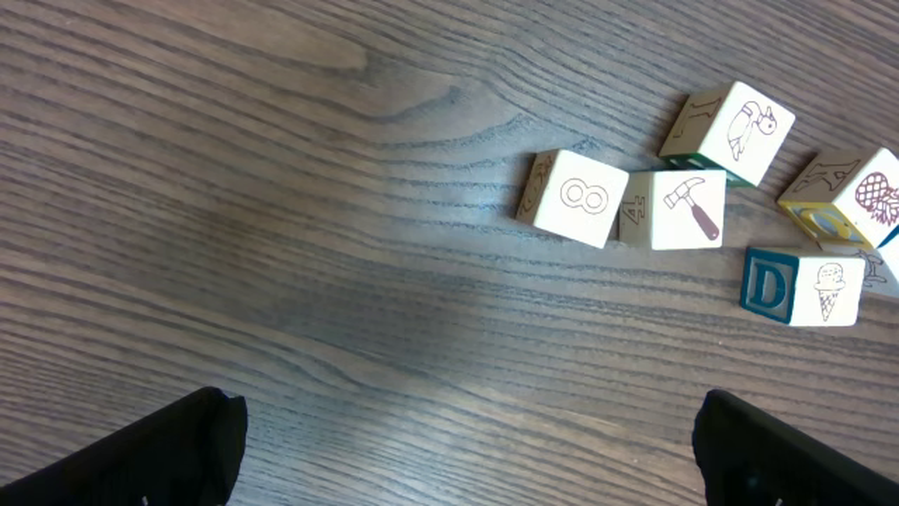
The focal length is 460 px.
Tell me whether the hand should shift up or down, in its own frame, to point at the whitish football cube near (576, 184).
It's up in the gripper's frame.
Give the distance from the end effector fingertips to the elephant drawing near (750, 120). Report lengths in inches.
That's about 6.5 in.
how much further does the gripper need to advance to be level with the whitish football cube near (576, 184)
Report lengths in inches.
That'd be 3.7 in.
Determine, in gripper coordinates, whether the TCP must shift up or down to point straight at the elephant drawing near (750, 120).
The gripper should go up.
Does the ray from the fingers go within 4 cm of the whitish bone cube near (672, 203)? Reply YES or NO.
NO
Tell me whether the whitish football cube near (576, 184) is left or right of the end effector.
Confirmed: right.
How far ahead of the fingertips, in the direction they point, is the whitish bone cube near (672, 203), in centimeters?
9.8 cm from the fingertips.
